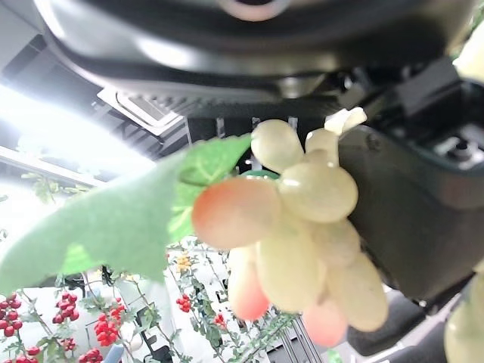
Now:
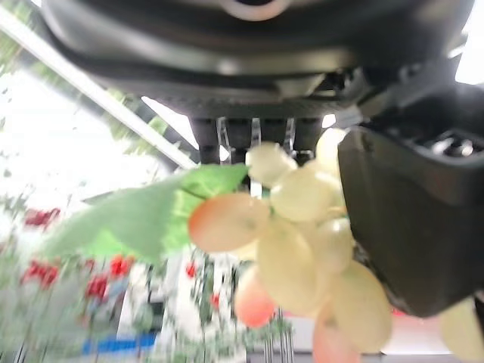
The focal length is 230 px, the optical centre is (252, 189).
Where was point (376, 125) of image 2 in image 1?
on the gripper
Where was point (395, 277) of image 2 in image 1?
on the gripper
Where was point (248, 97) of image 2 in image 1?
on the gripper
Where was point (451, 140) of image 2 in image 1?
on the gripper
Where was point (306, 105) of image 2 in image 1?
on the gripper
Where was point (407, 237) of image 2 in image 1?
on the gripper
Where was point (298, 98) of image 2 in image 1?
on the gripper
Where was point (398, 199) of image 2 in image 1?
on the gripper
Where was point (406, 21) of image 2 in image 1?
on the gripper
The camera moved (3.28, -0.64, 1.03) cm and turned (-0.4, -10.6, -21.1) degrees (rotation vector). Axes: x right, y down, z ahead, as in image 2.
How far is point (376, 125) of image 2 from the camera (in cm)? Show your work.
In image 1: it moves with the camera, so can't triangulate
Estimated depth: about 6.1 cm
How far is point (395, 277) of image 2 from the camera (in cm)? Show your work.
In image 1: it moves with the camera, so can't triangulate
Estimated depth: about 7.4 cm
